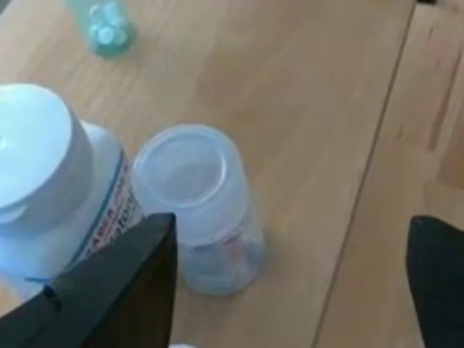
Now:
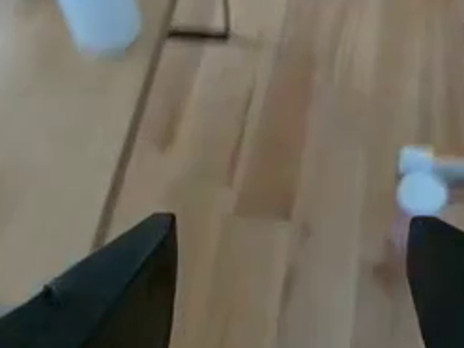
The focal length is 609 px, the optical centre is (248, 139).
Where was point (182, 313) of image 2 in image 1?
[378, 272]
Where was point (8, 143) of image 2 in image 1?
[269, 75]
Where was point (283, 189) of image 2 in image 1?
out of view
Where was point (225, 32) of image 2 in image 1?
out of view
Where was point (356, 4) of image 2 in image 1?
out of view
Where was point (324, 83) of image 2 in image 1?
out of view
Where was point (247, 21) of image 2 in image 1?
out of view
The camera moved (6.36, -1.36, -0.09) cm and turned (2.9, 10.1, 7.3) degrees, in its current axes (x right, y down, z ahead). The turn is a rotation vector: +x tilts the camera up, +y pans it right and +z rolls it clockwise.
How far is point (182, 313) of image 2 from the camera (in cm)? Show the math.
Match in image 1: (378, 272)
Lens distortion: small
Corrected for the turn = (378, 272) rotated by (-2.9, -10.1, -7.3) degrees = (287, 290)
Disparity in x = 287 - 182 = 105 px
Pixels from centre = 287 - 248 = 39 px
Depth = (focal length × move right - pixels from centre × move ahead) / disparity = (609 × 6.36 - 39 × (-0.09)) / 105 = (3873.24 - (-3.51)) / 105 = 3876.75 / 105 = 36.9 cm
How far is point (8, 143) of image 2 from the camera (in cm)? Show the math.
Match in image 1: (269, 75)
Lens distortion: small
Corrected for the turn = (269, 75) rotated by (-2.9, -10.1, -7.3) degrees = (155, 110)
Disparity in x = 155 - 8 = 147 px
Pixels from centre = 155 - 248 = -93 px
Depth = (focal length × move right - pixels from centre × move ahead) / disparity = (609 × 6.36 - (-93) × (-0.09)) / 147 = (3873.24 - 8.37) / 147 = 3864.87 / 147 = 26.3 cm
